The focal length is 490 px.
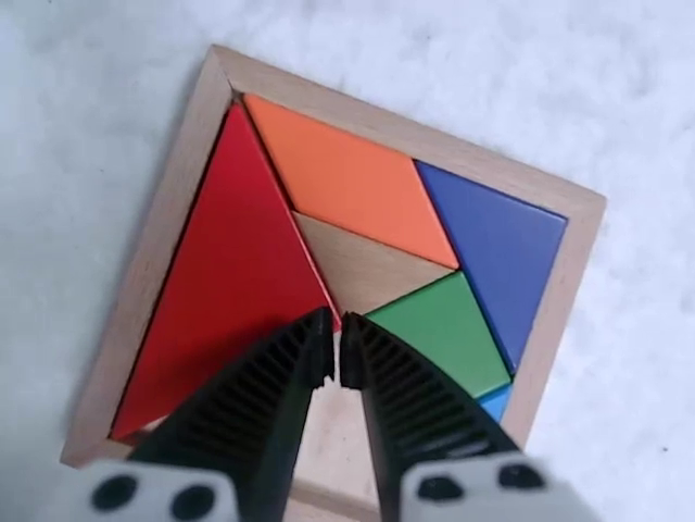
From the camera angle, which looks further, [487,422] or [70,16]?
[70,16]

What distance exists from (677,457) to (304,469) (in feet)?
0.372

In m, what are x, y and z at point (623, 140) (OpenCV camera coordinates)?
(0.085, -0.034, 0.149)

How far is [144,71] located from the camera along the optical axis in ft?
0.458

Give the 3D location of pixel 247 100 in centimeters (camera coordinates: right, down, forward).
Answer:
(-2.6, -4.1, 13.4)

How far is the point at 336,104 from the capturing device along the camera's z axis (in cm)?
13.6

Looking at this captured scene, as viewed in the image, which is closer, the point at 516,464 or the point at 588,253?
the point at 516,464

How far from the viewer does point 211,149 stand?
13.5 cm

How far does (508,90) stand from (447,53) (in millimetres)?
21

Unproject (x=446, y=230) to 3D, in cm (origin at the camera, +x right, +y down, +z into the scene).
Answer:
(2.9, -0.6, 13.7)

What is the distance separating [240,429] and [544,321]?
0.303 feet

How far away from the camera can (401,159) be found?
0.137 meters

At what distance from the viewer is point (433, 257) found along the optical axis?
13.7 cm

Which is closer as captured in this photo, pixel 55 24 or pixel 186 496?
pixel 186 496

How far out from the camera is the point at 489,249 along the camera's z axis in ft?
0.454

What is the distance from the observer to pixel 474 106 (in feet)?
0.479

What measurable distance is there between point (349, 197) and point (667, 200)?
98 mm

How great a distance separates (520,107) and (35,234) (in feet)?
0.474

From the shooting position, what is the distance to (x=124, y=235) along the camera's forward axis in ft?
0.458

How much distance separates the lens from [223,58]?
134mm
